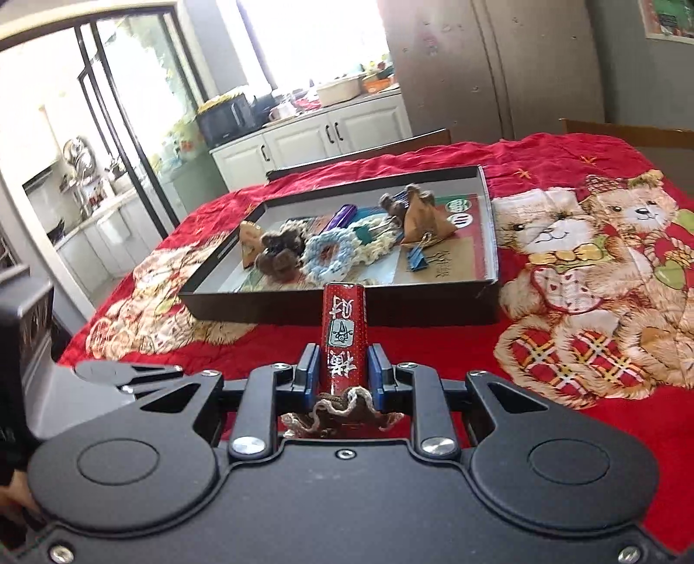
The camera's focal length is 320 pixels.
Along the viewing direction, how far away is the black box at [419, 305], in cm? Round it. 22 cm
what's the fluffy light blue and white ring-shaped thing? it looks like a knitted or crocheted ring, maybe a hair tie.
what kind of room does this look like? a dining area by a kitchen
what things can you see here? a shallow box of small items, a red bar with writing, a bear-print tablecloth, a fridge, cabinets
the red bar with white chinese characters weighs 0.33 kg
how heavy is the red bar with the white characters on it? 0.33 kg
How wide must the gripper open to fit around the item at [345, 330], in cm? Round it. 2 cm
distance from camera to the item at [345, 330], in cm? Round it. 14 cm
